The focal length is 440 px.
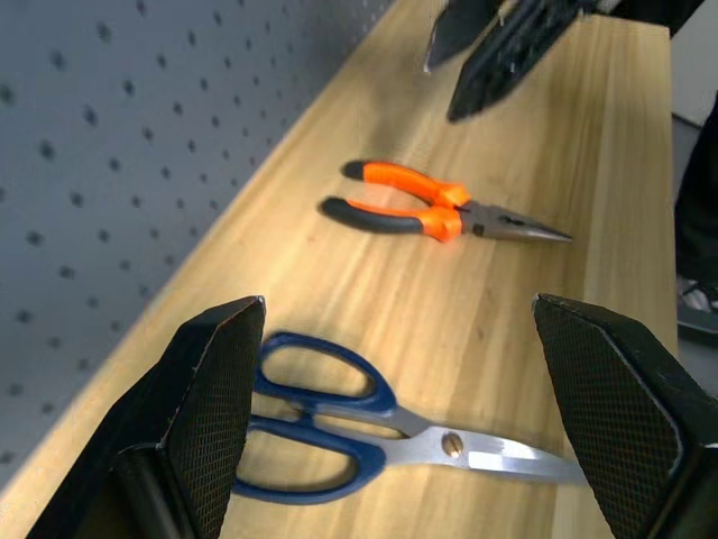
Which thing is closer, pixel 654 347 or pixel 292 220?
pixel 654 347

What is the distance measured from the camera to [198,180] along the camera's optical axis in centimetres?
26.4

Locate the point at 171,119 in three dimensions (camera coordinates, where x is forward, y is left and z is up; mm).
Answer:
(229, 98, 81)

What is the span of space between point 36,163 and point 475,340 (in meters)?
0.22

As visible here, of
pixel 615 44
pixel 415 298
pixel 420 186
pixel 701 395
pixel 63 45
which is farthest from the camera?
pixel 615 44

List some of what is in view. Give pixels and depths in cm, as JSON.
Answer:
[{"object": "scissors", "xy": [370, 418], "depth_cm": 21.5}]

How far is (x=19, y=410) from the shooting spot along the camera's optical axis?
199 millimetres

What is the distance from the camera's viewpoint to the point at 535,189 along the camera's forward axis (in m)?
0.31

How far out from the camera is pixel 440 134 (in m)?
0.35

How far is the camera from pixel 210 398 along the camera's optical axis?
0.07 meters

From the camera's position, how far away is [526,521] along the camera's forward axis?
0.628 feet

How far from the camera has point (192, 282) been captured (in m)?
0.27

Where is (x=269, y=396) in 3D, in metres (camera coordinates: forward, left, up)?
(0.225, 0.045, -0.063)

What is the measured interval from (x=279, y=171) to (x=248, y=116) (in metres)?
0.05

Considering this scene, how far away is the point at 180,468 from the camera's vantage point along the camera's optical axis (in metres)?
0.06

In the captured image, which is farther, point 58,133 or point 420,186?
point 420,186

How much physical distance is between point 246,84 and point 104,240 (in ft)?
0.44

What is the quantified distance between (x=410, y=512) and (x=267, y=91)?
27.1 centimetres
